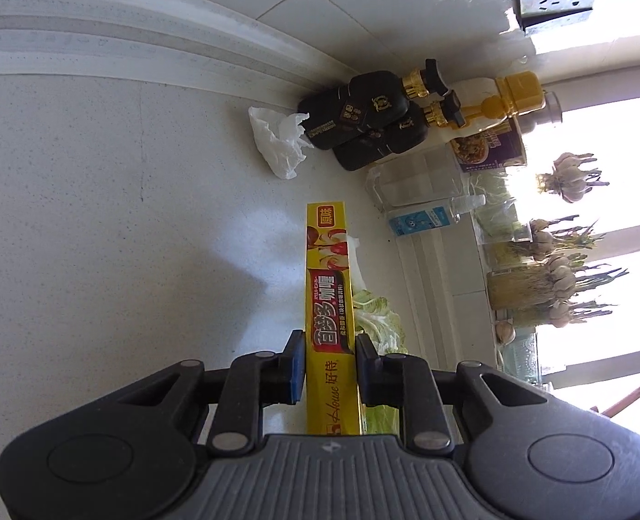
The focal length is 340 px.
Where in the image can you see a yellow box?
(328,281)

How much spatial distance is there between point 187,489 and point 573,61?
0.57 m

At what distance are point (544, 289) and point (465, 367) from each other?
0.42 metres

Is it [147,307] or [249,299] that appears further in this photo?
[249,299]

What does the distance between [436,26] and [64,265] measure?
0.33 metres

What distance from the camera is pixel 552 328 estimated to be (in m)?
0.47

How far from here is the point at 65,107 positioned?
5.27 inches

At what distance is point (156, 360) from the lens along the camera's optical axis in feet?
0.54

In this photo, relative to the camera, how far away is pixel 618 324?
408mm

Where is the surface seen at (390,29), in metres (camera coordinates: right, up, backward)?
(0.058, 0.196, -0.234)

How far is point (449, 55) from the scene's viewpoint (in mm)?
297

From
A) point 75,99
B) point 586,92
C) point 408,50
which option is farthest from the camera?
point 586,92

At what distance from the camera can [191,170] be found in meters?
0.21

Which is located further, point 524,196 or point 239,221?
point 524,196

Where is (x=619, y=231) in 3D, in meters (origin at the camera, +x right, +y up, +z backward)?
(0.507, 0.049, -0.404)

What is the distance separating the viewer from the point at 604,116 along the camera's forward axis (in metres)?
0.37

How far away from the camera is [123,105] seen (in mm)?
166

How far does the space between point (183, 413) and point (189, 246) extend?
14.2 cm
